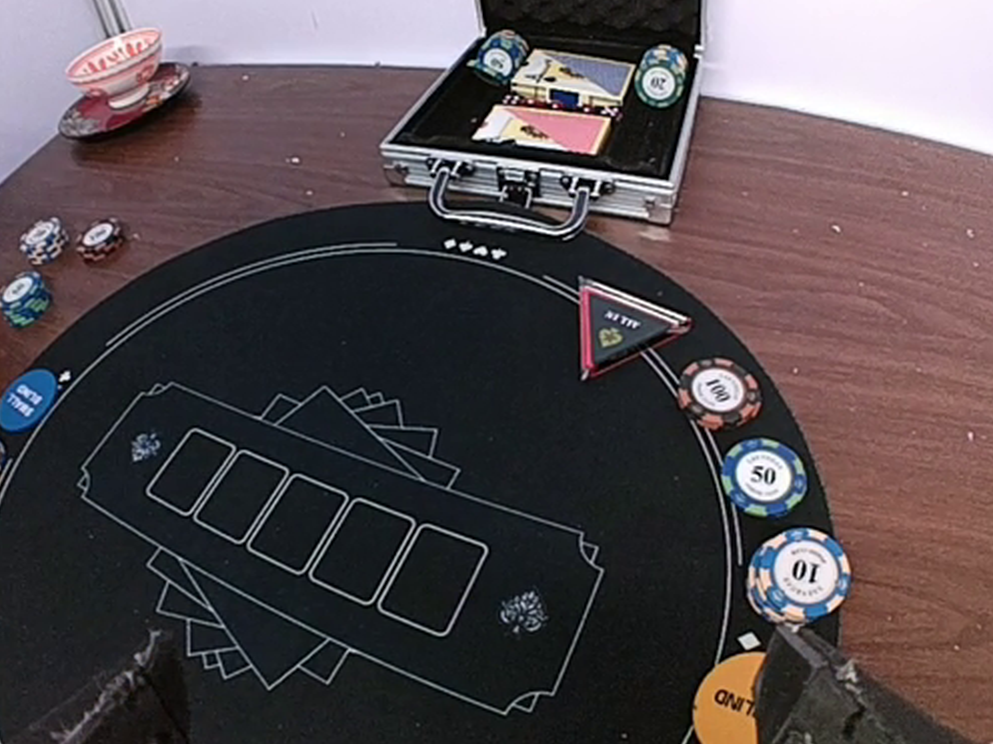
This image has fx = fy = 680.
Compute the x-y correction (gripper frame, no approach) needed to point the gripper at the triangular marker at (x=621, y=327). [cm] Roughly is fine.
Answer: 8 cm right and 6 cm down
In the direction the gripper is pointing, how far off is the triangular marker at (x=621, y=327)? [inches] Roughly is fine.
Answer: 10 in
